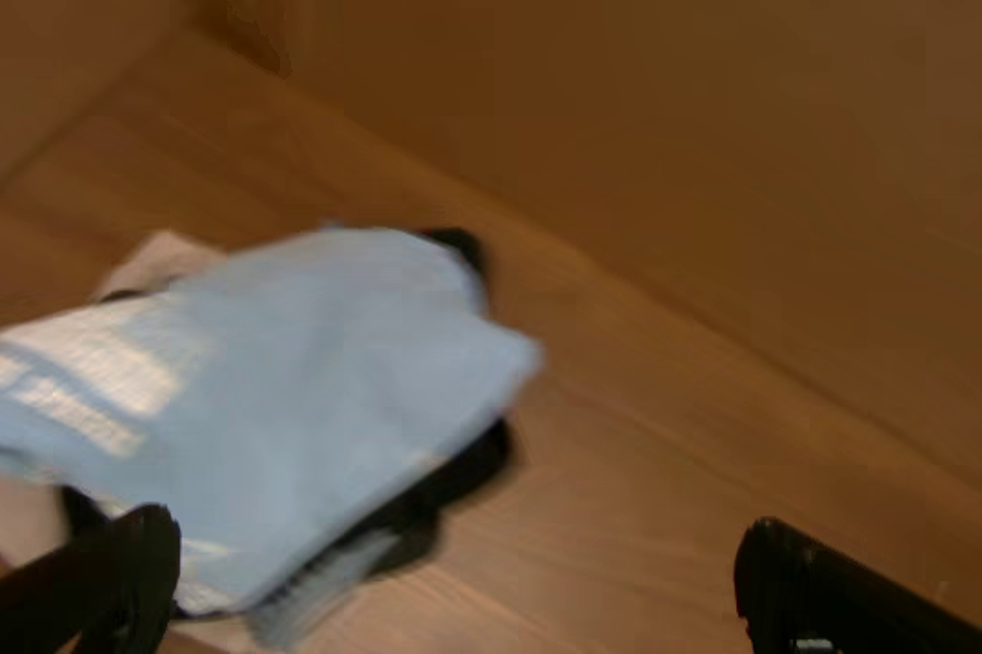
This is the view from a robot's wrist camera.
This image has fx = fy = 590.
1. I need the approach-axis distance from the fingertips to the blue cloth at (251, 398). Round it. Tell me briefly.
Approximately 7 inches.
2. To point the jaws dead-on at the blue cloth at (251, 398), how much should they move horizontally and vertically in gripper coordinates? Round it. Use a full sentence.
It's 4 inches to the left and 4 inches down in the gripper's frame.
